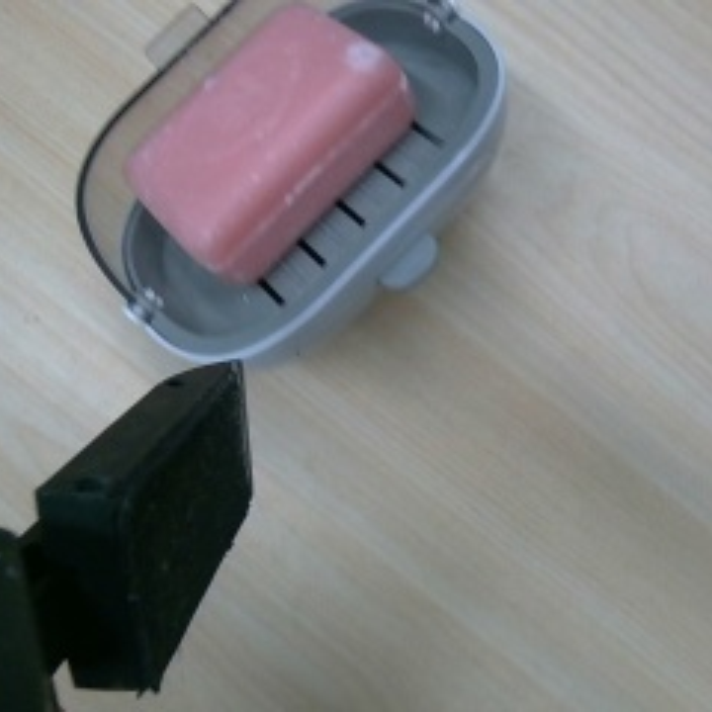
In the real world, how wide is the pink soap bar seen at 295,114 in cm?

4.9 cm

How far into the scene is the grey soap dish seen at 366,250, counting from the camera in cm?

18.2 cm

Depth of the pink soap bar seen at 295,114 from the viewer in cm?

17.1 cm

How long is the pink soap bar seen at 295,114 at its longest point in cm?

7.3 cm

